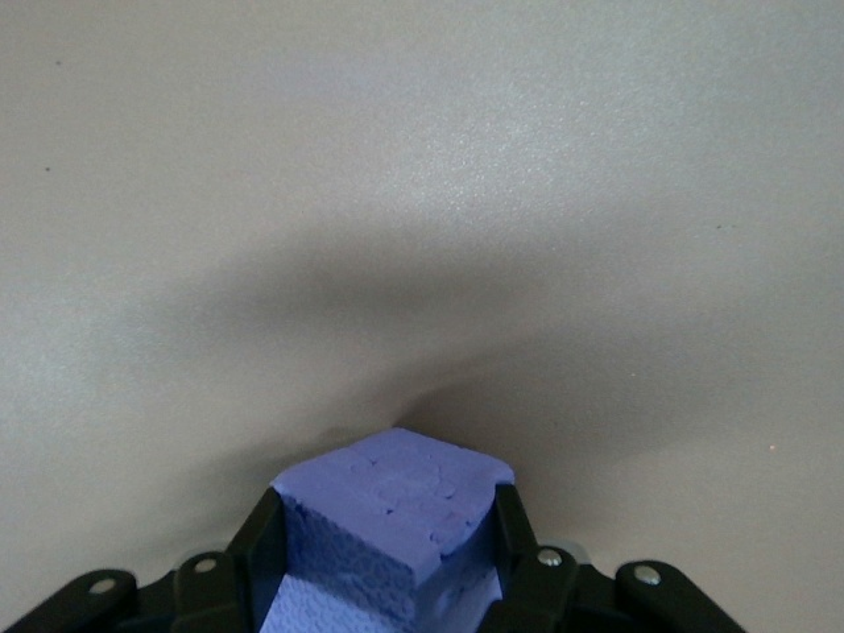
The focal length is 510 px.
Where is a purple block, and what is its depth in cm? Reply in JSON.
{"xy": [388, 513], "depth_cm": 13.8}
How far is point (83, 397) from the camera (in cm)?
19.6
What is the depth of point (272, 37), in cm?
17.0
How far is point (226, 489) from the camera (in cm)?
19.9
